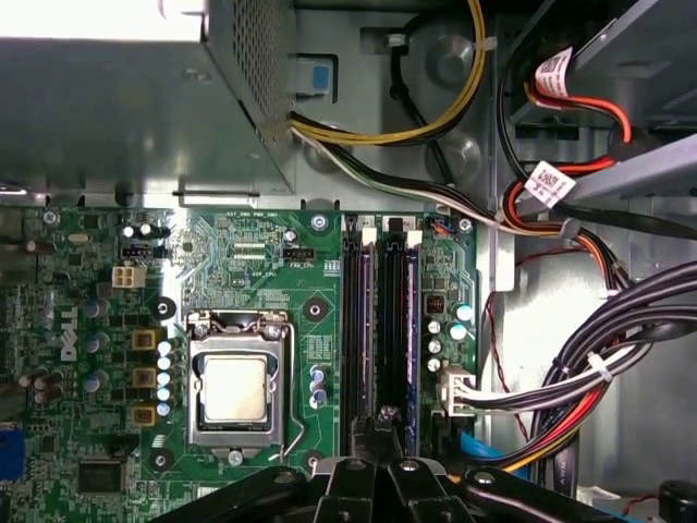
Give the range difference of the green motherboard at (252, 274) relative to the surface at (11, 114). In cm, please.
roughly 10.4 cm

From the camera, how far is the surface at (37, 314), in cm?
roughly 21.2 cm

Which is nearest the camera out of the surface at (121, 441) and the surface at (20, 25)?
the surface at (20, 25)

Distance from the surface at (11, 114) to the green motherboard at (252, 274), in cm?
roughly 12.0 cm

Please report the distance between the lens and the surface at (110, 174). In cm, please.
roughly 18.1 cm

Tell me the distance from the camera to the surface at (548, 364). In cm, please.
roughly 23.5 cm

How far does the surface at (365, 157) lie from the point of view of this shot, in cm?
roughly 22.6 cm

